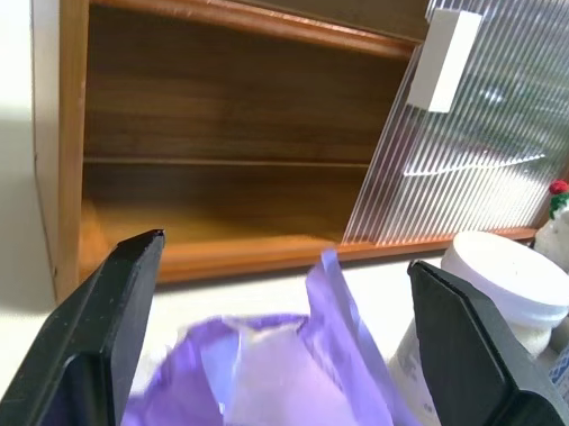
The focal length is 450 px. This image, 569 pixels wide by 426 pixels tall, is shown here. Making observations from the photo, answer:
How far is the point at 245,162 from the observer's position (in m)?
0.427

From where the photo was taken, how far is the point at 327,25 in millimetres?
231

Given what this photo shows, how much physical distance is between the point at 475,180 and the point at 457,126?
0.194 feet

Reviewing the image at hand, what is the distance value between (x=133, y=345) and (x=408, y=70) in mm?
229

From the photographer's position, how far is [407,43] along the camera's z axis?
0.260 metres

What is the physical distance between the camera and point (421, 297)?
10.9 centimetres

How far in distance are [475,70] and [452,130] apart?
0.126 feet

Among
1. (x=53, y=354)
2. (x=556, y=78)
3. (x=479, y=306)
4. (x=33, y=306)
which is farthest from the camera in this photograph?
(x=556, y=78)

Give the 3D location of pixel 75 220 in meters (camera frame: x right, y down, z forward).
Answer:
(-0.096, 0.004, 0.198)

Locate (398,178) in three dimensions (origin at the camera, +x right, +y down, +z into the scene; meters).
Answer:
(0.073, -0.023, 0.292)

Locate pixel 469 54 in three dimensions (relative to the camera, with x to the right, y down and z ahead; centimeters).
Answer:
(10.5, -9.1, 25.9)

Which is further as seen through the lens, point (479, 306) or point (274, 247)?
point (274, 247)

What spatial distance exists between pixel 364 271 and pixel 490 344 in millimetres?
249

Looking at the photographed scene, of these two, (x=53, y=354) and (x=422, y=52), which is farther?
(x=422, y=52)

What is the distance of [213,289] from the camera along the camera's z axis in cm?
26.9

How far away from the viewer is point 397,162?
0.931 feet

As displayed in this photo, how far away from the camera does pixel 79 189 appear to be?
193mm

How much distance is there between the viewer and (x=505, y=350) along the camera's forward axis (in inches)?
3.05

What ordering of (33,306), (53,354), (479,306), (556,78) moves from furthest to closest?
(556,78)
(33,306)
(479,306)
(53,354)

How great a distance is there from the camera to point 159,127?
36.8 cm

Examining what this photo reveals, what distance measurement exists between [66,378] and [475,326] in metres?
0.071

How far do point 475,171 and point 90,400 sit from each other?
0.312 metres

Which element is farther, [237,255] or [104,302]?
[237,255]
